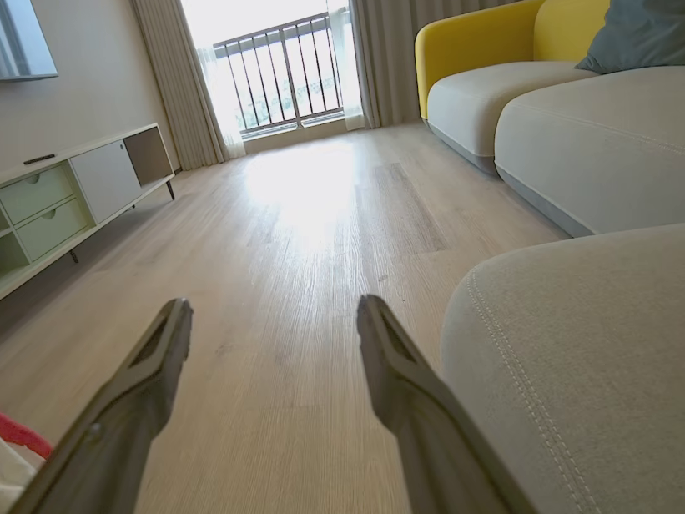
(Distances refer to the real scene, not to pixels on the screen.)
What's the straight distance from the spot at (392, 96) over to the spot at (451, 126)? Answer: My estimate is 143.2 centimeters.
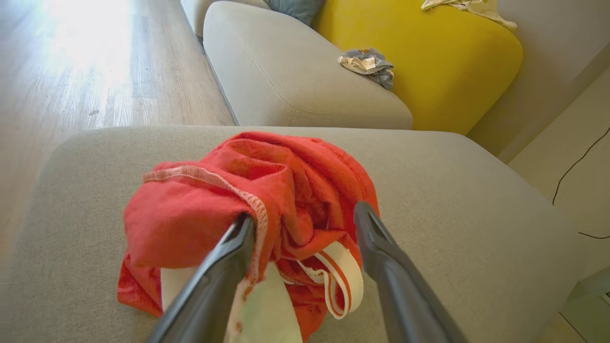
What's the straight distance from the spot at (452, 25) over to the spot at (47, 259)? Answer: My estimate is 107.0 centimeters.
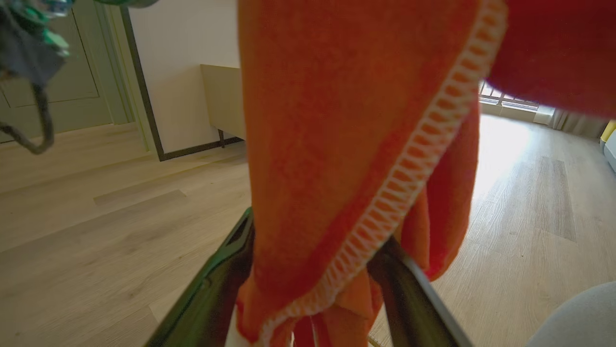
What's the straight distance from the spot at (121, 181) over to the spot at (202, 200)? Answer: My estimate is 49.1 centimeters.
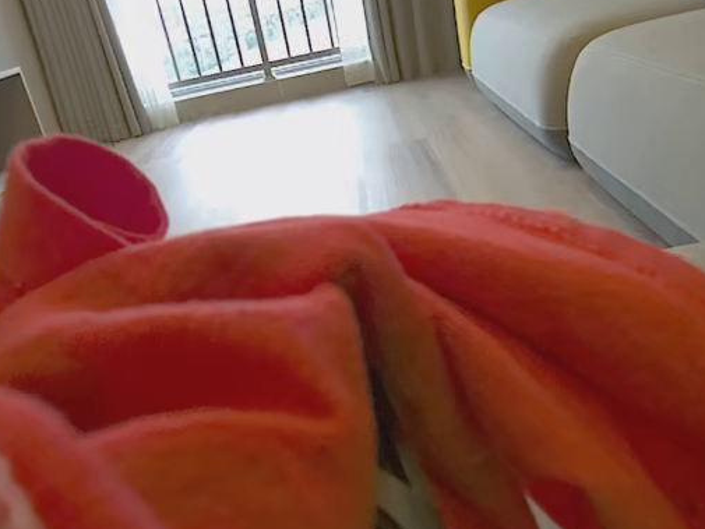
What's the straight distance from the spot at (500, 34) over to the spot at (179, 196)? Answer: My estimate is 115.4 centimeters.
